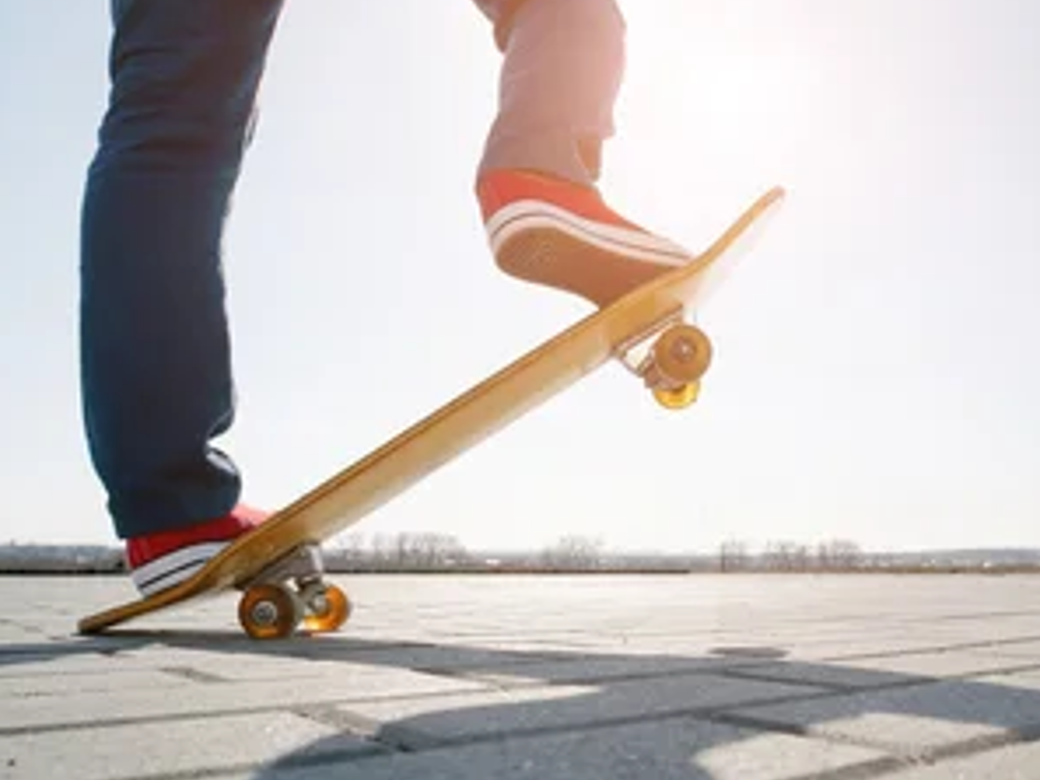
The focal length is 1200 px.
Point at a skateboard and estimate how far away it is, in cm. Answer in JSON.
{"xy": [453, 435], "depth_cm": 111.1}
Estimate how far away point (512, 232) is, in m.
1.039
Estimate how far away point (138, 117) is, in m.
1.023
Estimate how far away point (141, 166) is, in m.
1.016
